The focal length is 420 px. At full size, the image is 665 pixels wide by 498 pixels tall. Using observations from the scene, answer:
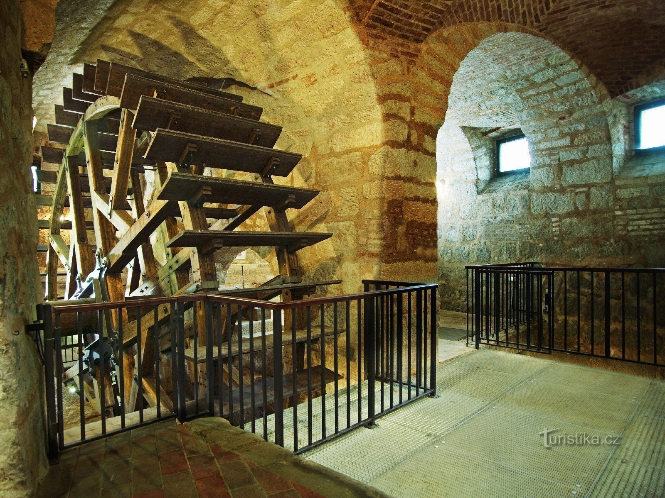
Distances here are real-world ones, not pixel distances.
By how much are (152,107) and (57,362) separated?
1.98 meters

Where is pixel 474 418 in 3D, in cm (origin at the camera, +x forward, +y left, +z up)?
(273, -90, -109)

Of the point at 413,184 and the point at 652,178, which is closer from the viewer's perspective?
the point at 413,184

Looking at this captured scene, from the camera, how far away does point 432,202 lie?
407cm

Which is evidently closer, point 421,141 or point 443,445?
point 443,445

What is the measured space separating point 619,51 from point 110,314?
251 inches

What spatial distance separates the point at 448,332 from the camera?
18.7 feet

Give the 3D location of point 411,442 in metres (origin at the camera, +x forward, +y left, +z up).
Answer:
(2.38, -0.44, -1.08)

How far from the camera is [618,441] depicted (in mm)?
2412

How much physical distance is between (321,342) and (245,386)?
6.78ft

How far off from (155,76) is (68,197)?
8.50 ft

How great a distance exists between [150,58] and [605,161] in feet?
19.0

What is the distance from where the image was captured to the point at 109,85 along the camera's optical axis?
346 cm

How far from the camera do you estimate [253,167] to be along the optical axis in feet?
12.4

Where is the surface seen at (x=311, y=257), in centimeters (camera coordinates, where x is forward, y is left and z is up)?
(423, 21, -9)

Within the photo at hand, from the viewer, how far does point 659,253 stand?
5270 mm

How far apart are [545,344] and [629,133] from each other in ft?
10.2

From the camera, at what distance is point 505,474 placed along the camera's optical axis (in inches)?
80.2

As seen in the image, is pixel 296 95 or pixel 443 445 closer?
pixel 443 445

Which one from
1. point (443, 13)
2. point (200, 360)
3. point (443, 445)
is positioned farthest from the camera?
point (443, 13)

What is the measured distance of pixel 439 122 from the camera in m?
4.14

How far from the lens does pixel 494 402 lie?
9.93 feet

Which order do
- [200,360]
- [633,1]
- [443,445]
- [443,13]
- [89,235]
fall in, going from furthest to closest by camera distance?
[89,235]
[633,1]
[443,13]
[200,360]
[443,445]
